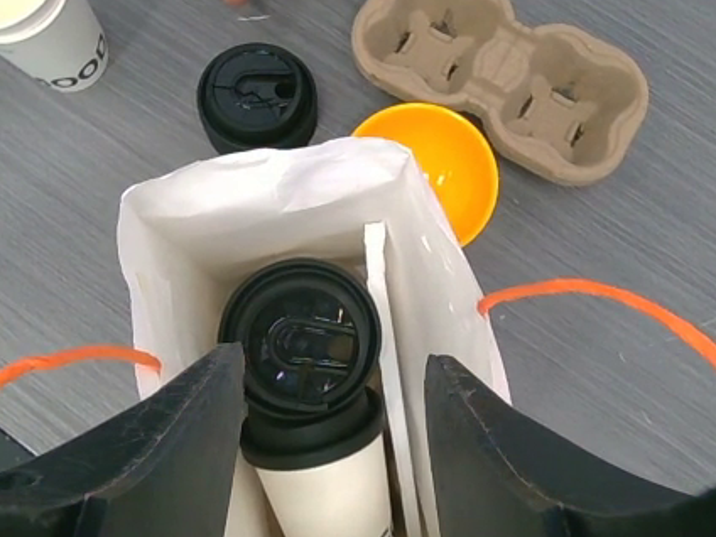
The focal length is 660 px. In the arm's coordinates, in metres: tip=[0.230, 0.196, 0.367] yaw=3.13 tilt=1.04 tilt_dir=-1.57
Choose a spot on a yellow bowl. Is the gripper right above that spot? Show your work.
Yellow bowl: at (455, 157)
Going straight down, the gripper lands at: (341, 384)
Gap right in the image ≈ 0.079 m
Gap up in the image ≈ 0.164 m
Image right, in the arm's axes = (cos(yaw), sin(yaw)) = (cos(3.13), sin(3.13)) = (-1.000, 0.012)
Image up, in the arm's axes = (-sin(yaw), cos(yaw)) = (-0.012, -1.000)
Move = gap right · image right + gap up · image up = 0.079 · (-1.000, 0.012) + 0.164 · (-0.012, -1.000) = (-0.081, -0.163) m
Goal = tip + move = (0.230, 0.196) + (-0.081, -0.163) = (0.149, 0.033) m
Distance to move = √((-0.081)² + (-0.163)²) = 0.182 m
Lined up (within 0.02 m)? 0.182 ≥ 0.02, so no
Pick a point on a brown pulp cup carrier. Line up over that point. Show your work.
Brown pulp cup carrier: at (561, 98)
Going straight down, the gripper lands at: (341, 384)
Gap right in the image ≈ 0.165 m
Gap up in the image ≈ 0.221 m
Image right, in the arm's axes = (cos(yaw), sin(yaw)) = (cos(3.13), sin(3.13)) = (-1.000, 0.012)
Image up, in the arm's axes = (-sin(yaw), cos(yaw)) = (-0.012, -1.000)
Move = gap right · image right + gap up · image up = 0.165 · (-1.000, 0.012) + 0.221 · (-0.012, -1.000) = (-0.168, -0.219) m
Goal = tip + move = (0.230, 0.196) + (-0.168, -0.219) = (0.062, -0.023) m
Distance to move = √((-0.168)² + (-0.219)²) = 0.276 m
Lined up already (within 0.02 m)? 0.276 ≥ 0.02, so no
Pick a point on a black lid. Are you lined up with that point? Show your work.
Black lid: at (257, 90)
Going straight down, the gripper lands at: (341, 384)
Gap right in the image ≈ -0.064 m
Gap up in the image ≈ 0.214 m
Image right, in the arm's axes = (cos(yaw), sin(yaw)) = (cos(3.13), sin(3.13)) = (-1.000, 0.012)
Image up, in the arm's axes = (-sin(yaw), cos(yaw)) = (-0.012, -1.000)
Move = gap right · image right + gap up · image up = -0.064 · (-1.000, 0.012) + 0.214 · (-0.012, -1.000) = (0.061, -0.215) m
Goal = tip + move = (0.230, 0.196) + (0.061, -0.215) = (0.291, -0.019) m
Distance to move = √(0.061² + (-0.215)²) = 0.223 m
Lined up (within 0.02 m)? 0.223 ≥ 0.02, so no
